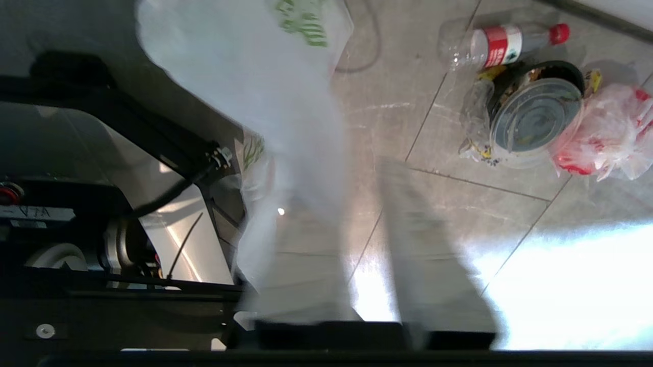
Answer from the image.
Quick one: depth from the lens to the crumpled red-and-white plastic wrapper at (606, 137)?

59.8 cm

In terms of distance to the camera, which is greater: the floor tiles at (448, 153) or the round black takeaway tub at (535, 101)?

the floor tiles

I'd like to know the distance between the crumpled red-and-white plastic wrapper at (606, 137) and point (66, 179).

86.5 cm

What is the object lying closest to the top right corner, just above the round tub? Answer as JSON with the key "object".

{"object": "plastic bottle"}

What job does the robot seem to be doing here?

Picking up litter from the floor

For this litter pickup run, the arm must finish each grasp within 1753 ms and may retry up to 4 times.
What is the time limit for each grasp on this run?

1753 ms

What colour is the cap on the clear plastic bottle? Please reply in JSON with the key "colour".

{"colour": "red"}

